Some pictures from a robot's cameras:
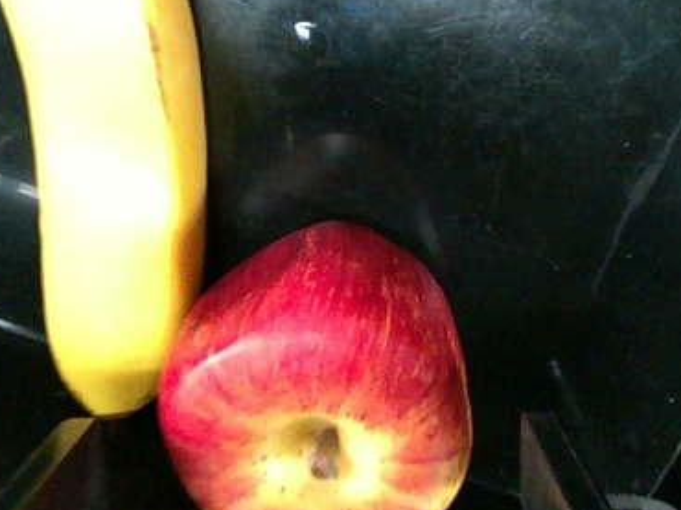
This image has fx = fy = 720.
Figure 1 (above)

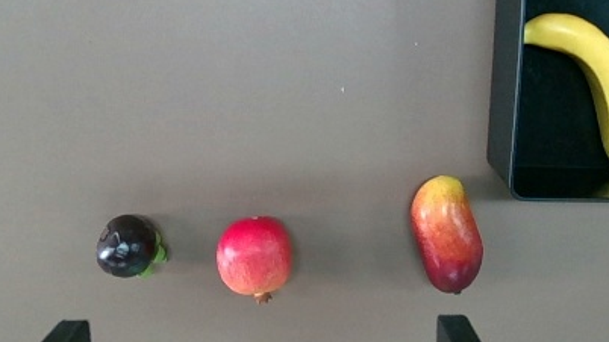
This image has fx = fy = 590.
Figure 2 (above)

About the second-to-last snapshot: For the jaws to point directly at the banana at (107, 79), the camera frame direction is up.
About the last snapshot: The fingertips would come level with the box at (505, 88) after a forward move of 39.2 cm.
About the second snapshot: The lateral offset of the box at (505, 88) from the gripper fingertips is 19.8 cm to the right.
